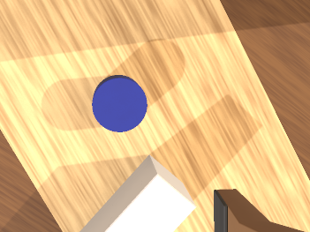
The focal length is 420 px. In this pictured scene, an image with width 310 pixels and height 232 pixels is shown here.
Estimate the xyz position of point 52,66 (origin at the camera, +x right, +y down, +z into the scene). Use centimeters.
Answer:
(-8.9, -4.3, 35.6)

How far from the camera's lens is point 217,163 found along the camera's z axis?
0.389 metres

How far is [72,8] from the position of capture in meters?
0.350

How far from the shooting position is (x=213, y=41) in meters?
0.370

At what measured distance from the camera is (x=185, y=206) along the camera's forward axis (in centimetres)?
33.0

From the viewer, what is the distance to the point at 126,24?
35.8 cm

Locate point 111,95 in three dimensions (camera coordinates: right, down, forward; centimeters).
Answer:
(-3.5, -1.6, 33.5)

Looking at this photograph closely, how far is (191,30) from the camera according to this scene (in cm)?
36.6

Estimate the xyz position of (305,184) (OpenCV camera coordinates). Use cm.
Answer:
(13.9, 6.4, 40.3)

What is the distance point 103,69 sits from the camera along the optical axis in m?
0.362

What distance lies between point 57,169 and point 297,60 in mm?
235

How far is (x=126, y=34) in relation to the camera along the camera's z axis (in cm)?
35.9

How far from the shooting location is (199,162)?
38.7 centimetres
